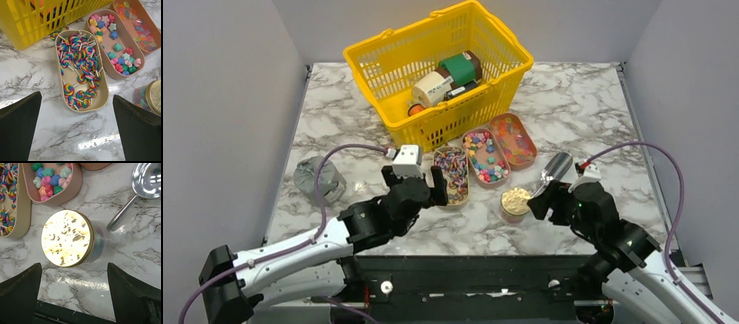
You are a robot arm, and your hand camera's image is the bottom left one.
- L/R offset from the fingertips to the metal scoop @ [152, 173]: Right 108 mm.
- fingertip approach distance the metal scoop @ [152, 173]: 131 mm.
